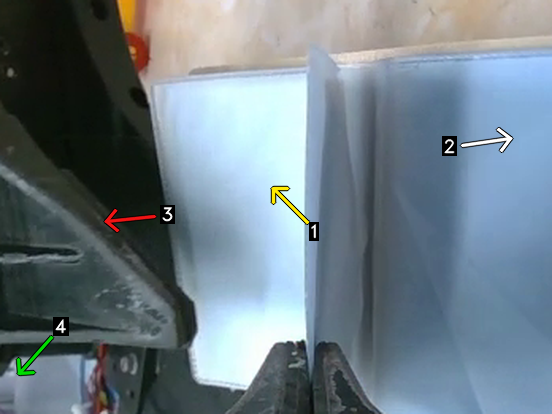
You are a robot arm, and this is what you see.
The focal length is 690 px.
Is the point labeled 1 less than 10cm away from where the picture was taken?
nope
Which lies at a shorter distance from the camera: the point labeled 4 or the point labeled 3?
the point labeled 3
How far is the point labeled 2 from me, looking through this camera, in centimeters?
roughly 15.0cm
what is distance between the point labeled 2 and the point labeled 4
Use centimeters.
roughly 74.5cm
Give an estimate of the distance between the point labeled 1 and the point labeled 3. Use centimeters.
roughly 4.5cm
